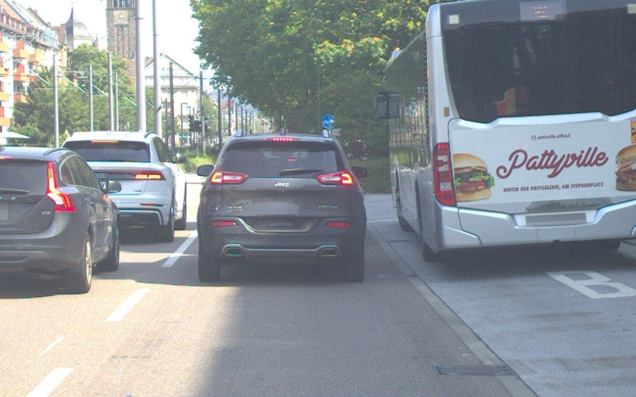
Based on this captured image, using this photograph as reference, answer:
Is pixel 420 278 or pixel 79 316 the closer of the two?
pixel 79 316

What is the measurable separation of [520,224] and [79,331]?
19.2ft

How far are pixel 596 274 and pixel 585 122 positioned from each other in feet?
5.49

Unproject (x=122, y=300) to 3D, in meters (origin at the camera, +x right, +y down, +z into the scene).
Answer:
(-1.90, 0.99, 15.96)

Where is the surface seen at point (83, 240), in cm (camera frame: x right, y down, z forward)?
(-229, 41, 1601)

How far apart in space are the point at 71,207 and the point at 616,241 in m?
5.93

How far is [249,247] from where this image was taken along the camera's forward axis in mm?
17294

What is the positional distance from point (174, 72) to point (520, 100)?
4915 centimetres

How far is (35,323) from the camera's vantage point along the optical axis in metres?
14.0

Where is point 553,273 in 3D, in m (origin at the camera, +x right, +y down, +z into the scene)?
(2.61, 0.82, 18.18)

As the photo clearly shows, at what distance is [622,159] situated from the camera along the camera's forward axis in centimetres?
1745

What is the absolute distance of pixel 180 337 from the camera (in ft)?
42.8

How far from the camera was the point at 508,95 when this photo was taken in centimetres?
1746

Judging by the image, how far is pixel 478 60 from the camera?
1750cm

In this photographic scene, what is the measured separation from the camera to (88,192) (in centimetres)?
1641

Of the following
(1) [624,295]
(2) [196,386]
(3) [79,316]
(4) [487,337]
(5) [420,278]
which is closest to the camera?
(2) [196,386]

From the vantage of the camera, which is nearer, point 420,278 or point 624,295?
point 624,295

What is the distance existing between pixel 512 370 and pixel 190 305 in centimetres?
496

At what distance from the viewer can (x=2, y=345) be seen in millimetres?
12429

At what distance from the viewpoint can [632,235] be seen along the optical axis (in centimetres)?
1753

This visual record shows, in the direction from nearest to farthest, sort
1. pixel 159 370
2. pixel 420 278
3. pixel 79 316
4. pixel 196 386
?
pixel 196 386, pixel 159 370, pixel 79 316, pixel 420 278

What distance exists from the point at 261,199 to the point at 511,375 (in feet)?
22.1
